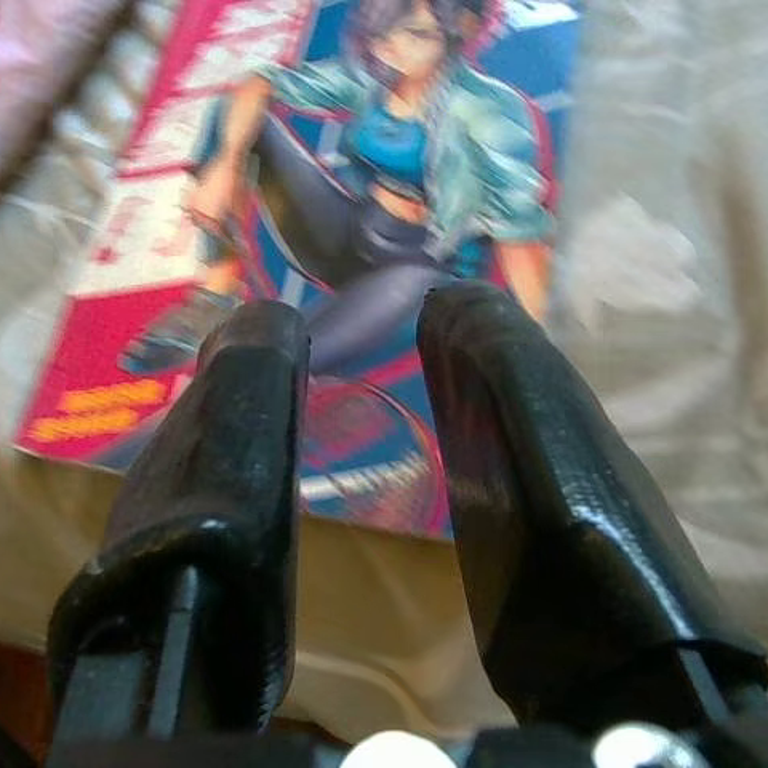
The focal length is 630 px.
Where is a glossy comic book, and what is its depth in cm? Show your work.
Location: (333, 159)
Edges: (114, 188), (548, 281)
Size in pixels = sqrt((548 - 114)**2 + (281 - 188)**2) = 444 px
Real size ~ 14.8 cm
Depth = focal length * real size / size in pixels = 630 * 14.8 / 444 = 21.0 cm
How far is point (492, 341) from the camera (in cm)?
7.6
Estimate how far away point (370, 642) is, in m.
0.182
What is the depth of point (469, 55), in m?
0.214
